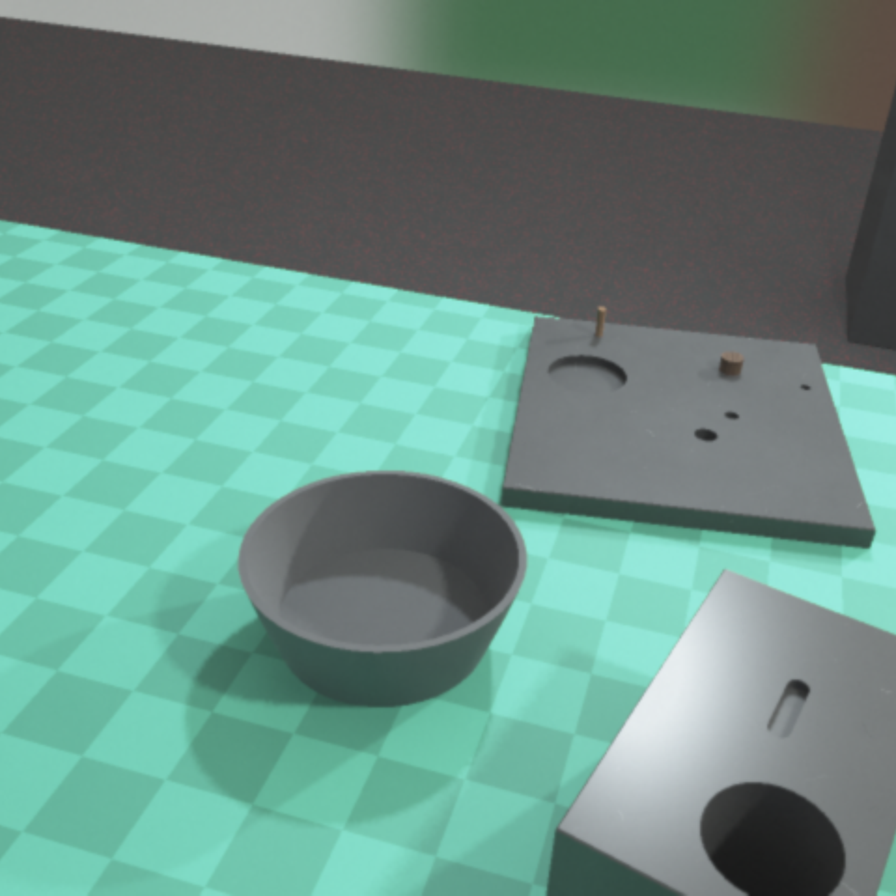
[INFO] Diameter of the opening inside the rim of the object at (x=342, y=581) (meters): 0.087
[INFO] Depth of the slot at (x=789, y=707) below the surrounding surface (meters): 0.003
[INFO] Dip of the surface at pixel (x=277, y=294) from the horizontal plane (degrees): 0
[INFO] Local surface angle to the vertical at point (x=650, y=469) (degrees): 90
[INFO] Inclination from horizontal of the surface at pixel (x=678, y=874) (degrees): 0
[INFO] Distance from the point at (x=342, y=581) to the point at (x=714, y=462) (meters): 0.167
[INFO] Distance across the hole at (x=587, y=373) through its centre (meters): 0.038
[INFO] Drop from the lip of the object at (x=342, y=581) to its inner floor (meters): 0.027
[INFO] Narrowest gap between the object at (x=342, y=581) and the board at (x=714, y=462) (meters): 0.043
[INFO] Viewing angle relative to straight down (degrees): 57
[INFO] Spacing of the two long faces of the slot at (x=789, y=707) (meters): 0.006
